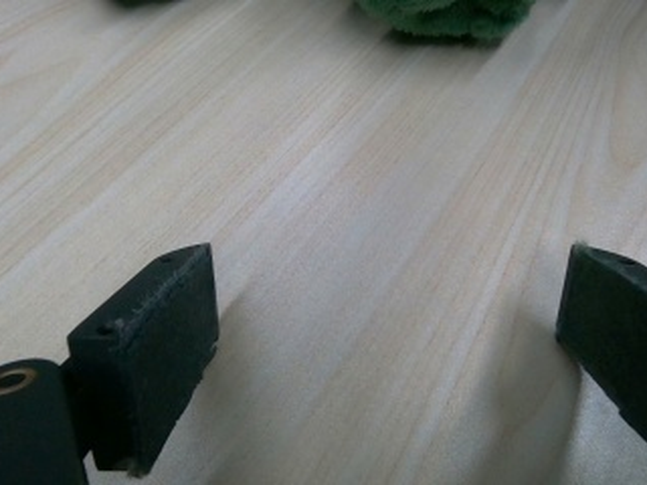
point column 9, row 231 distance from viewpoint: 12.1 centimetres.
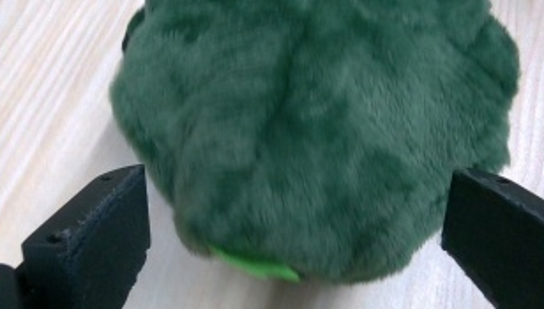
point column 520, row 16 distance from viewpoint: 21.3 centimetres.
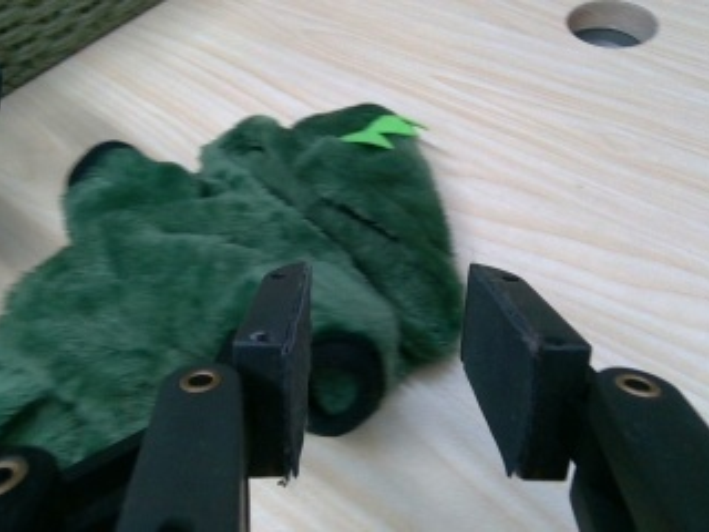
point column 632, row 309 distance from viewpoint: 18.9 centimetres.
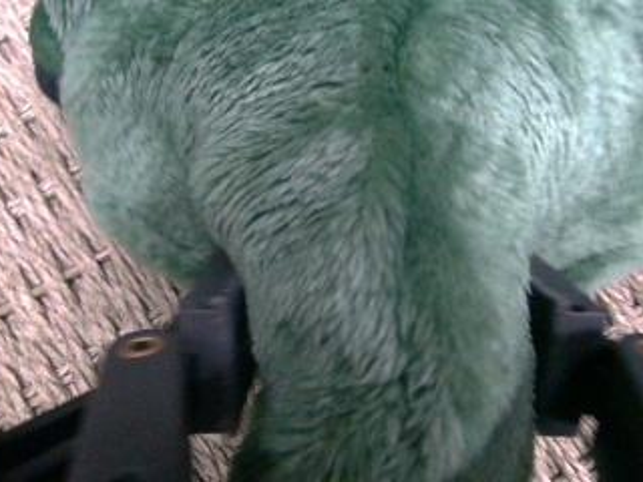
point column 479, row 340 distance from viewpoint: 6.7 centimetres.
